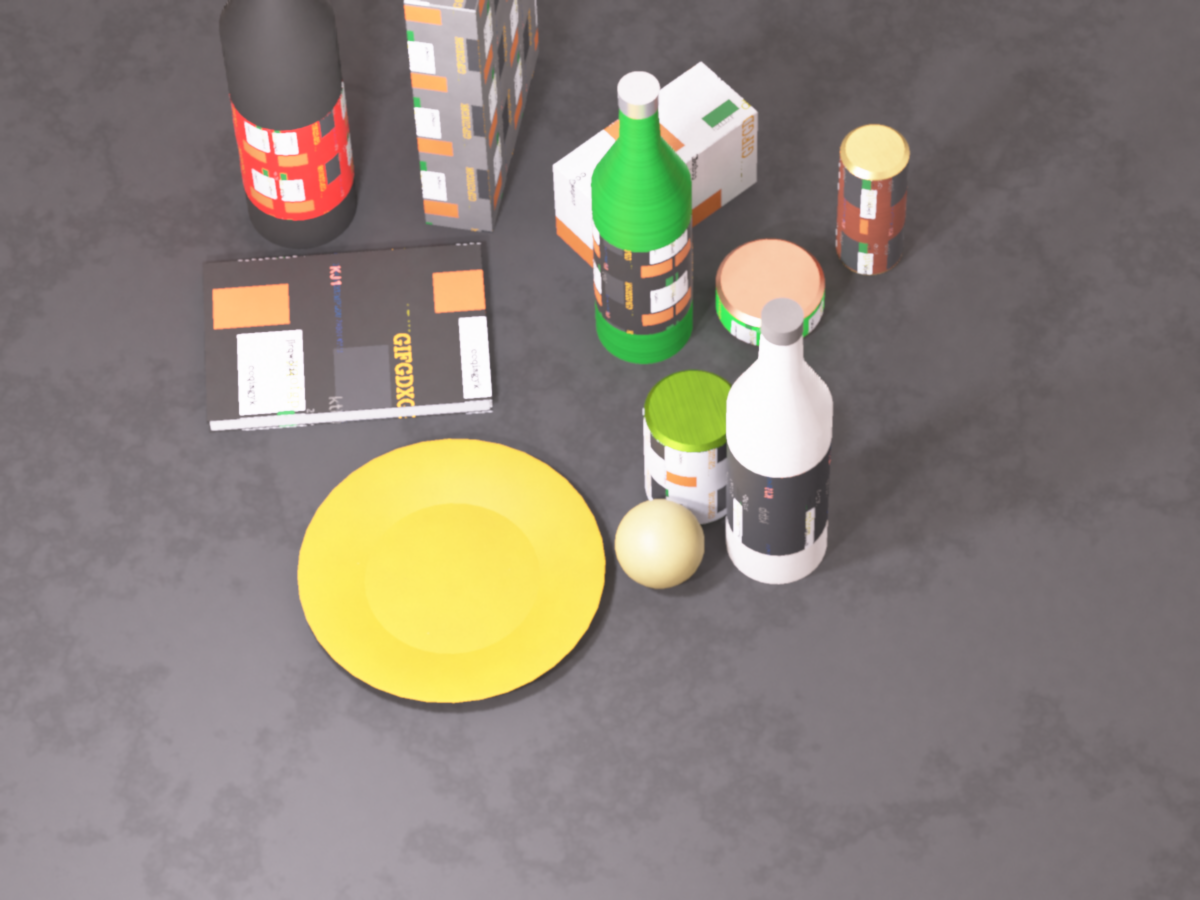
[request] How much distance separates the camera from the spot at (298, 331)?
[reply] About 3.21 meters.
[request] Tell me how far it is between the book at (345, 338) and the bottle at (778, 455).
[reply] About 0.43 meters.
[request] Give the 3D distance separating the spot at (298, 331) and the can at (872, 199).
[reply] About 0.46 meters.
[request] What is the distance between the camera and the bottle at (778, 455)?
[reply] About 2.94 meters.
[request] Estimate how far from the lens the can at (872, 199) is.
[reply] About 3.15 meters.
